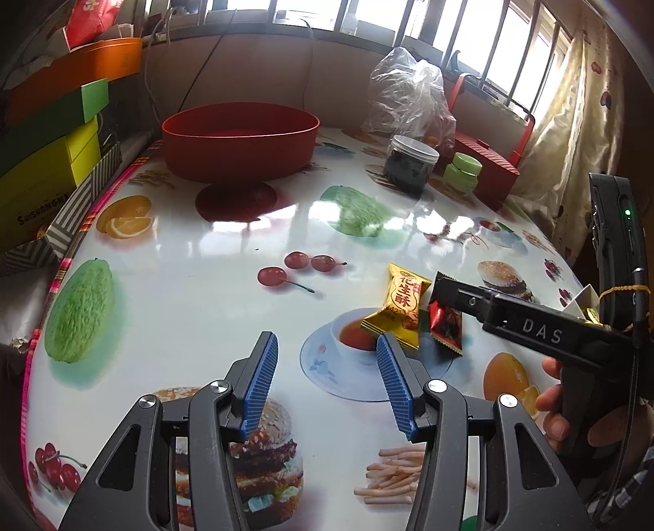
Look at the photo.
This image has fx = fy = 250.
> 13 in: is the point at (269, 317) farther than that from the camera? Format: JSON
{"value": false}
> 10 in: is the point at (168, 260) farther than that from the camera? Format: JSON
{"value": false}
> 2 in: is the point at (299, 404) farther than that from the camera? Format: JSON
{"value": true}
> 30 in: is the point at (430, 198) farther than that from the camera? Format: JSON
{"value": false}
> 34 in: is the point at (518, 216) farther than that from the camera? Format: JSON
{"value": false}
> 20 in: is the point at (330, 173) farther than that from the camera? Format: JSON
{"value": false}
